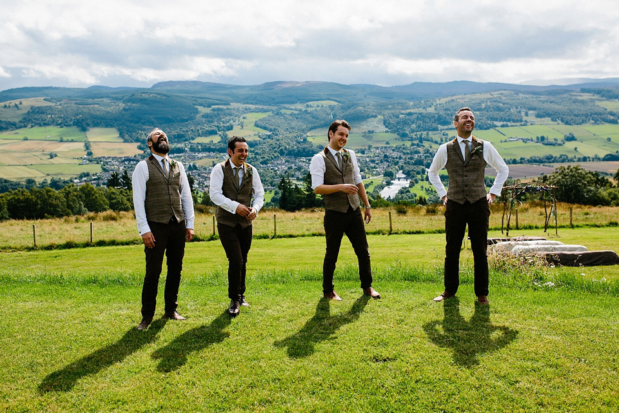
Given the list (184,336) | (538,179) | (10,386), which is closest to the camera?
(10,386)

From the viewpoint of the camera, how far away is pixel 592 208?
87.7 ft

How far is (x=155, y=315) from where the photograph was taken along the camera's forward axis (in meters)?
5.37

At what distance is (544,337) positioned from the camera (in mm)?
4191

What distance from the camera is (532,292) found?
5.94 m

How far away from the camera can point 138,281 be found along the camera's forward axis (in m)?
7.55

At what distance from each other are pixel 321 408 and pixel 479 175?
12.2ft

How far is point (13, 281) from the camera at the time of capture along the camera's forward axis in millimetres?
8148

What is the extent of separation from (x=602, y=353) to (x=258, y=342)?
11.1ft

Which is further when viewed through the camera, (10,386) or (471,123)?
(471,123)

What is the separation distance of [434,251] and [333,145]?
29.1 ft

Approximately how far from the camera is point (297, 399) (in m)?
3.27

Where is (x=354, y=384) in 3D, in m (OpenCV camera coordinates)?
(0.39, 1.54, 3.46)

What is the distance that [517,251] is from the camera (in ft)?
26.0

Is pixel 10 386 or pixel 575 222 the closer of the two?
pixel 10 386

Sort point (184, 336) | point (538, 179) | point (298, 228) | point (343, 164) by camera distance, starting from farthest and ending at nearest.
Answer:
point (538, 179) > point (298, 228) > point (343, 164) > point (184, 336)

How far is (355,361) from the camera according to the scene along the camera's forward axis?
12.6 ft

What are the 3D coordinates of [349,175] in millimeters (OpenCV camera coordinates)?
(560, -433, 5645)

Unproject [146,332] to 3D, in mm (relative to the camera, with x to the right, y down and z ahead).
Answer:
(-1944, 1499, 4754)

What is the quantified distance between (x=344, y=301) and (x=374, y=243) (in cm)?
1070

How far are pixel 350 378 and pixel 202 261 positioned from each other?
31.1 feet

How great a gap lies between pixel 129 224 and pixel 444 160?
22103mm
